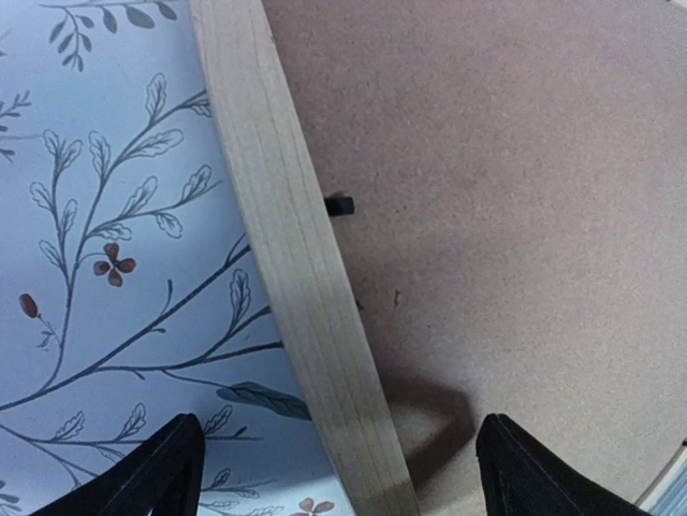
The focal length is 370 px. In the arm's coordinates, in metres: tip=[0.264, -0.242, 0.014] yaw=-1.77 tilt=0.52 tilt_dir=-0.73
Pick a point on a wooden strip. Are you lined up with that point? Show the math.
Wooden strip: at (265, 151)
Where the gripper would land: (341, 438)
Gap right in the image ≈ -0.020 m
Gap up in the image ≈ 0.074 m
Image right, in the arm's axes = (cos(yaw), sin(yaw)) = (cos(-1.77), sin(-1.77)) = (-0.198, -0.980)
Image up, in the arm's axes = (-sin(yaw), cos(yaw)) = (0.980, -0.198)
Move = gap right · image right + gap up · image up = -0.020 · (-0.198, -0.980) + 0.074 · (0.980, -0.198) = (0.076, 0.005) m
Goal = tip + move = (0.264, -0.242) + (0.076, 0.005) = (0.340, -0.237) m
Length of the move = √(0.076² + 0.005²) = 0.076 m
Lined up (within 0.02 m)? 0.076 ≥ 0.02, so no
